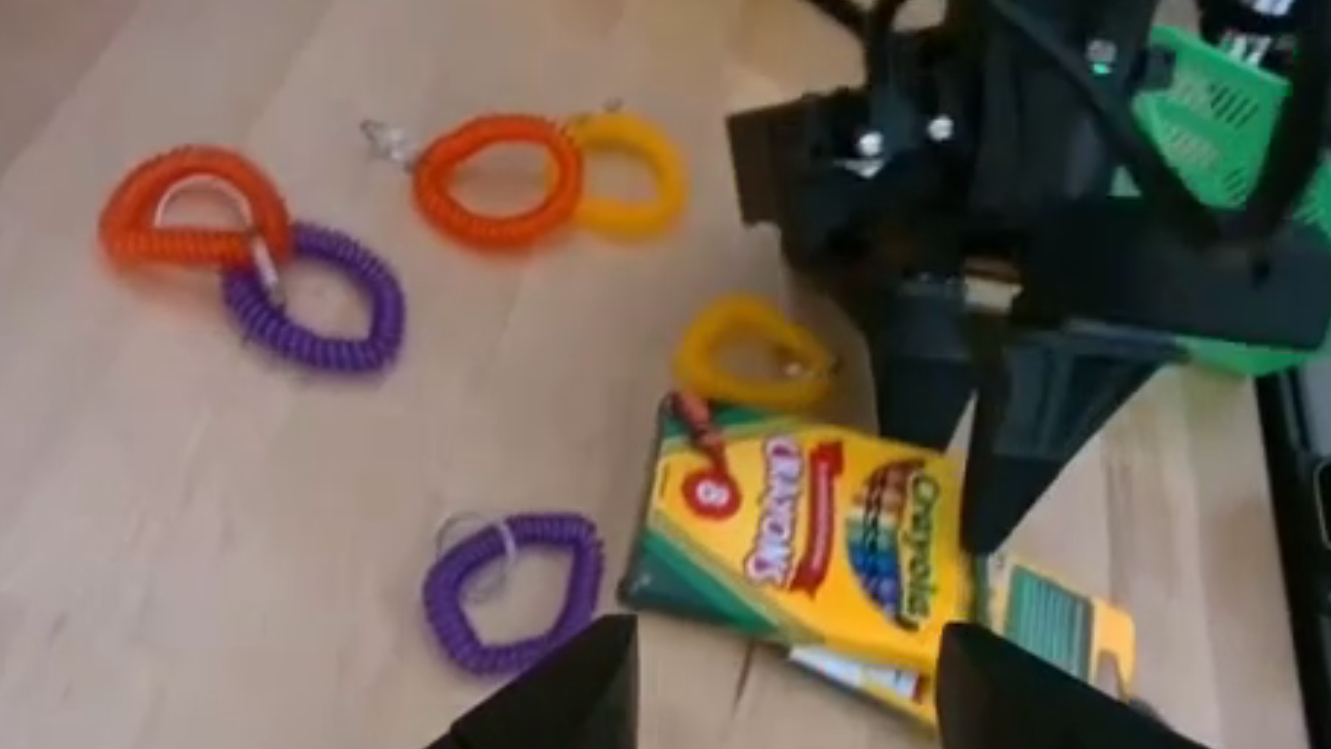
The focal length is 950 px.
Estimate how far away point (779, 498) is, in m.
0.285
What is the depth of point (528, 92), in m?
0.349
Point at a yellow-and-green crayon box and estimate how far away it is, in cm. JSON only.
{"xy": [797, 551], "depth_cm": 27.9}
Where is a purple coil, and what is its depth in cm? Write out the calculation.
Location: (557, 531)
Endpoints: (435, 633), (600, 550)
Apparent size = √((600 - 435)² + (633 - 550)²) = 185 px
True size ≈ 5.2 cm
Depth = focal length × true size / apparent size = 950 × 5.2 / 185 = 26.7 cm
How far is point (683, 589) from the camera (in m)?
0.268
